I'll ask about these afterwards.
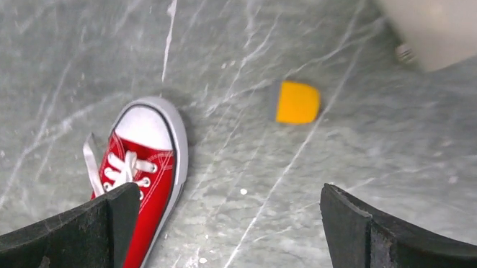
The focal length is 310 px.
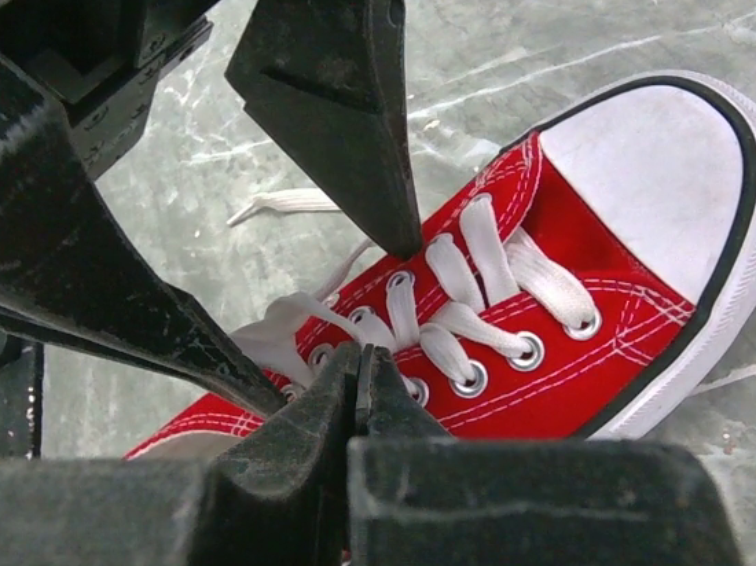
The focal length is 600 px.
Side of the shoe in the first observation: left.
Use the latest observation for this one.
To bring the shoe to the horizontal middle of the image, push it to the left.
